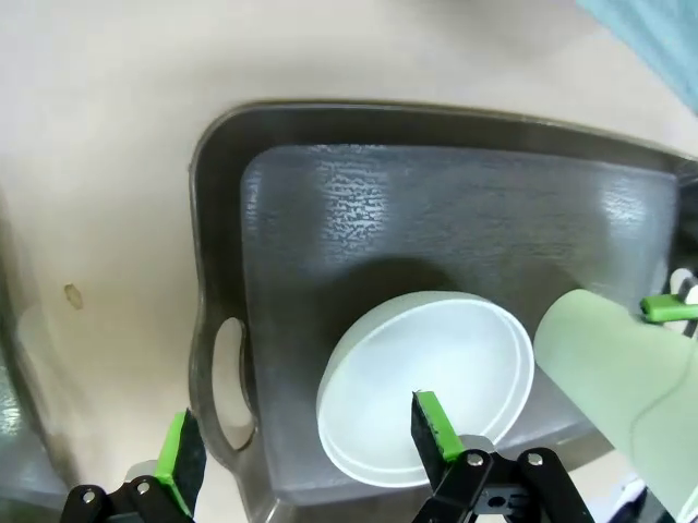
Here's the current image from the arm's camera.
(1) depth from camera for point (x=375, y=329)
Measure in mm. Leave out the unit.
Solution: 162
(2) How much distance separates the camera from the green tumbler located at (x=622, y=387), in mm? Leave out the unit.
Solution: 166
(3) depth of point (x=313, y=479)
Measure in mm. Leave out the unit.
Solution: 251
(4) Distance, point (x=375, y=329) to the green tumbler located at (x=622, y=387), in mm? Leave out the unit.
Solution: 140
